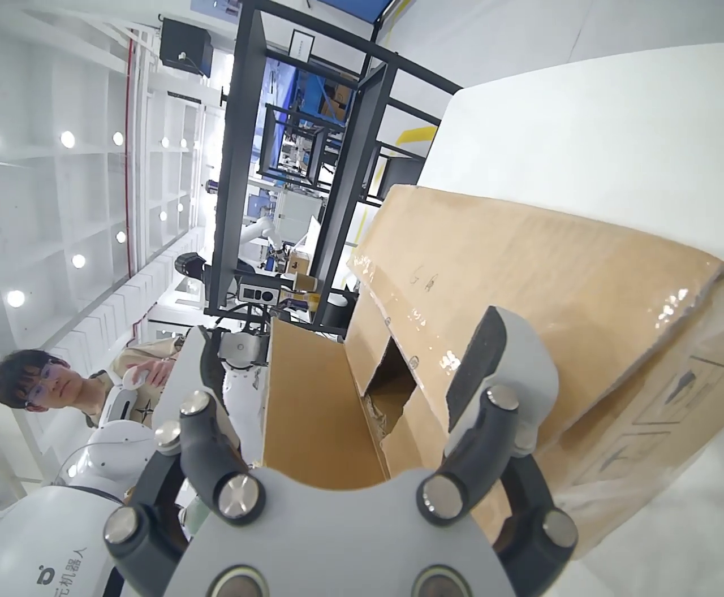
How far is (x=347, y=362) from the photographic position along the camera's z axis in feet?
1.199

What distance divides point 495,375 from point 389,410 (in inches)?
9.60

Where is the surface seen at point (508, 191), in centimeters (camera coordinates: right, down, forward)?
(20.5, -14.6, 37.2)

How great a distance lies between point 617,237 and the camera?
104mm

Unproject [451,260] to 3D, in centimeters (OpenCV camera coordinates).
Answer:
(6.5, -2.5, 19.5)

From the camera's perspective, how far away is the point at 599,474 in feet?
0.368

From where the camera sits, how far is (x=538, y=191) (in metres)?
0.328

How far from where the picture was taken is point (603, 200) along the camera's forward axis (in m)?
0.254

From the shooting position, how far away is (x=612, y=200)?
0.806ft

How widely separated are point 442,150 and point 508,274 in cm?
51.2

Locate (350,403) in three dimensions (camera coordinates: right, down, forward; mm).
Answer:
(-11, 117, 302)

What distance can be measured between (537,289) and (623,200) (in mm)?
206

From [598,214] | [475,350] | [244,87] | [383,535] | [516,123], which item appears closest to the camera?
[383,535]

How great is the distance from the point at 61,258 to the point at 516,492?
506.1 centimetres

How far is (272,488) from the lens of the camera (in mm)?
57

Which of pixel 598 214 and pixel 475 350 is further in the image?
pixel 598 214

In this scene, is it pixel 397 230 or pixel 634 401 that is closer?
pixel 634 401

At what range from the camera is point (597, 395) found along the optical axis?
0.321 feet

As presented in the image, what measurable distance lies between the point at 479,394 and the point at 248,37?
2.598ft

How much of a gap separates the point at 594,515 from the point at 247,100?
91.9cm

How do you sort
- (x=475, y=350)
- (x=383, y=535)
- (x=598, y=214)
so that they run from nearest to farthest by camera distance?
(x=383, y=535)
(x=475, y=350)
(x=598, y=214)

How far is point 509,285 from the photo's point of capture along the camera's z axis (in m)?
0.146

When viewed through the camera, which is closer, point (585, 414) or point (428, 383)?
point (585, 414)
